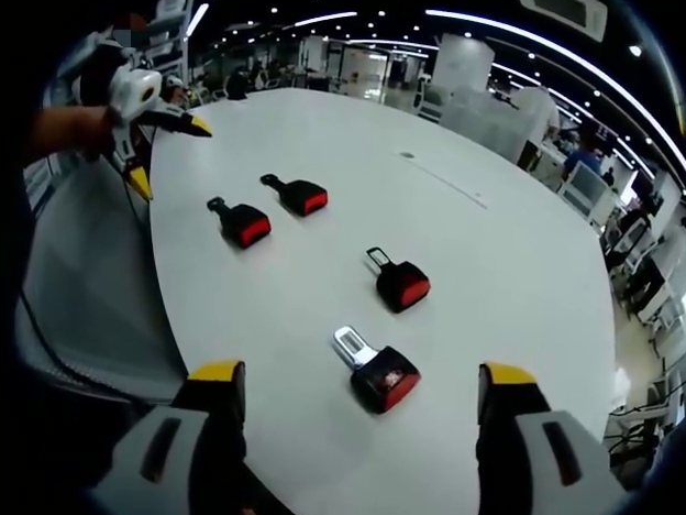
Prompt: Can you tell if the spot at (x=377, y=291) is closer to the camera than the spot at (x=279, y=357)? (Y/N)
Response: N

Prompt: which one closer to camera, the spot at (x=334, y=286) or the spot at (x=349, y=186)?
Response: The closer one is the spot at (x=334, y=286).

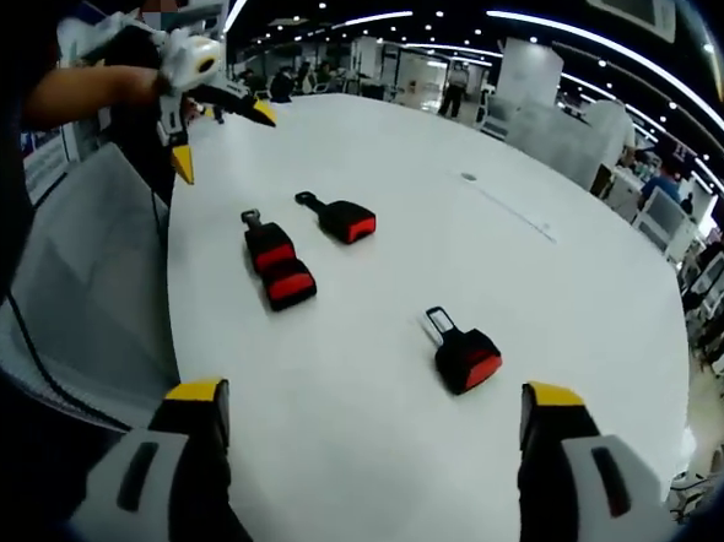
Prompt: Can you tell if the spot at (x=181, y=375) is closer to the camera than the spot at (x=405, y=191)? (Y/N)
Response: Y

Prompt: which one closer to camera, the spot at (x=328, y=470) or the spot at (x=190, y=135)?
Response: The closer one is the spot at (x=328, y=470).

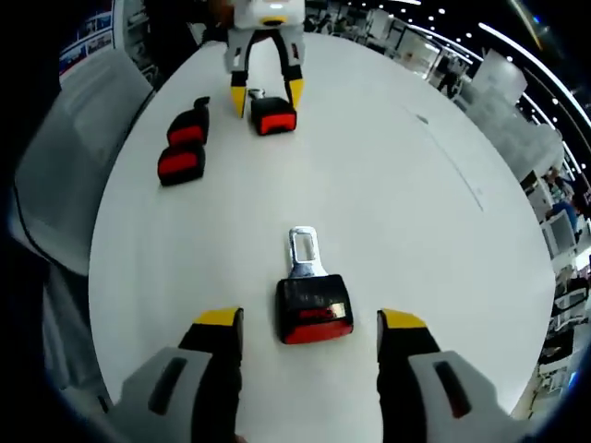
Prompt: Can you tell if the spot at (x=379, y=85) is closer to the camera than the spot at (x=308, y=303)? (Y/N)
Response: N

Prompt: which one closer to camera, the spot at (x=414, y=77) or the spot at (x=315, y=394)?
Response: The closer one is the spot at (x=315, y=394).

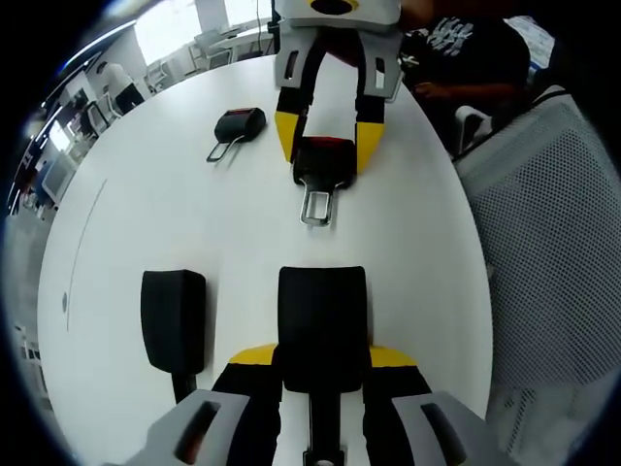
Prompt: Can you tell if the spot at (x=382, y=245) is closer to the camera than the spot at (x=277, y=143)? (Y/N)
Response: Y

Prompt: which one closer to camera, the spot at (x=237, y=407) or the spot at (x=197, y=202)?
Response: The closer one is the spot at (x=237, y=407).

